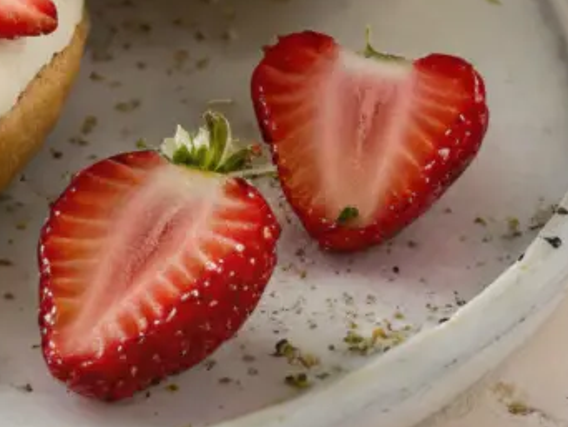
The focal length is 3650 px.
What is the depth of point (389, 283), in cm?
53.4
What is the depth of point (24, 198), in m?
0.557
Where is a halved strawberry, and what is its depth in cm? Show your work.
Location: (153, 261)
Edge pixels: (60, 381), (241, 148)
Span in pixels = √((241 - 60)² + (381 - 148)²) = 295 px
Actual span ≈ 4.2 cm
Depth = focal length × actual span / span in pixels = 3650 × 4.2 / 295 = 52.0 cm
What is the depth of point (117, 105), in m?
0.579
